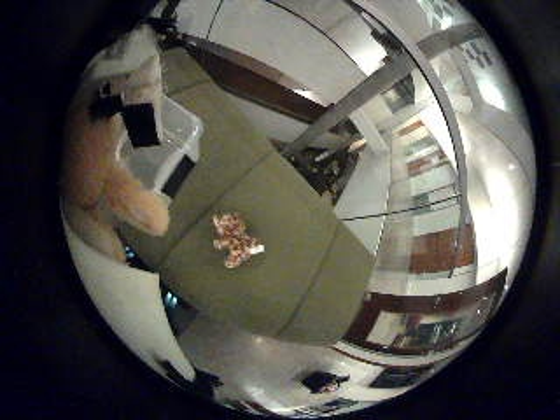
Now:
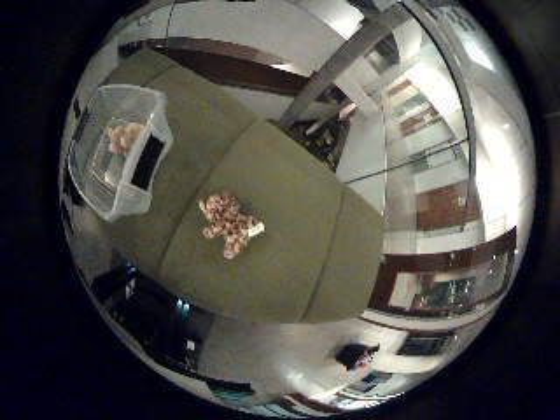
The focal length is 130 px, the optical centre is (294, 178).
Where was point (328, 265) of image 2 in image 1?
[312, 292]
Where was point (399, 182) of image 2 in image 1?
[398, 223]
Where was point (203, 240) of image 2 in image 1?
[209, 248]
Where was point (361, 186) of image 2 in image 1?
[357, 224]
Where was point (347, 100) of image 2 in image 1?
[358, 135]
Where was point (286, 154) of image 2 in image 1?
[293, 188]
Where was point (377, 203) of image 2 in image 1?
[370, 243]
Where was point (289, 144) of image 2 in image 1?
[298, 179]
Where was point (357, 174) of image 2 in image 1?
[356, 210]
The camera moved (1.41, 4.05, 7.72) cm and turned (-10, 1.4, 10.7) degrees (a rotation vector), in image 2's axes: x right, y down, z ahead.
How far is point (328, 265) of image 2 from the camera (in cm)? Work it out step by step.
Match in image 1: (312, 292)
Lens distortion: too large to triangulate
Depth ≈ 51.2 cm
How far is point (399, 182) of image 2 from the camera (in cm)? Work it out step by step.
Match in image 1: (398, 223)
Lens distortion: too large to triangulate
Depth ≈ 198.9 cm
